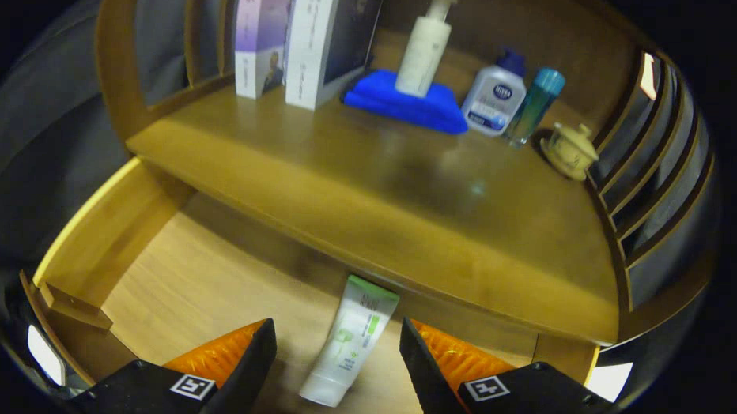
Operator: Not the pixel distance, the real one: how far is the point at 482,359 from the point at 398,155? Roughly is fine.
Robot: 187mm.
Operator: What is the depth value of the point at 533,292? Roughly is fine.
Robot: 150mm.
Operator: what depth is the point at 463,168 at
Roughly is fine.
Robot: 230mm.
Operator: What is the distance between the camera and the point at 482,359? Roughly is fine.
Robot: 88mm.
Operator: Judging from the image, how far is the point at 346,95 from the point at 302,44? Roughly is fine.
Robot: 85mm.
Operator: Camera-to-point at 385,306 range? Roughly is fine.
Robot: 224mm.
